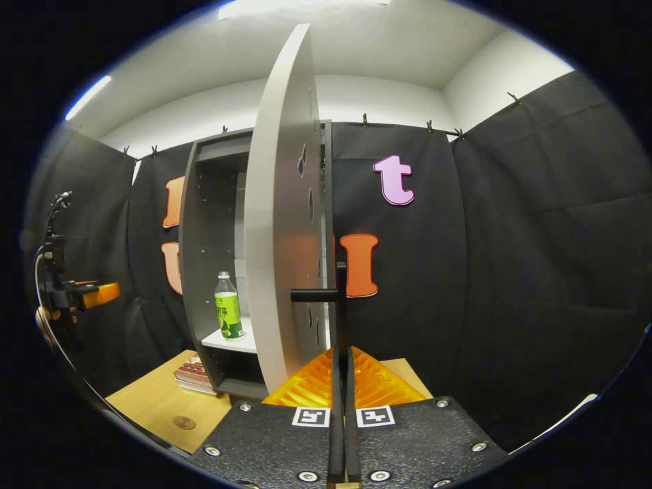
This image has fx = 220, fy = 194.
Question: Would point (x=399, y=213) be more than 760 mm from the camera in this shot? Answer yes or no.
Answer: yes

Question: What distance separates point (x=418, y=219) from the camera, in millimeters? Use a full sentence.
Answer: In camera coordinates, point (x=418, y=219) has a depth of 1018 mm.

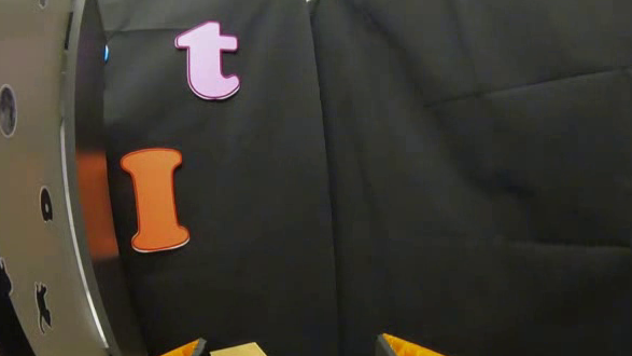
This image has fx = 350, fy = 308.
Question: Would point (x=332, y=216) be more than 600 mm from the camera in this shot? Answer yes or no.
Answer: yes

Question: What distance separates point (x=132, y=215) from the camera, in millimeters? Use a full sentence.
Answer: In camera coordinates, point (x=132, y=215) has a depth of 919 mm.

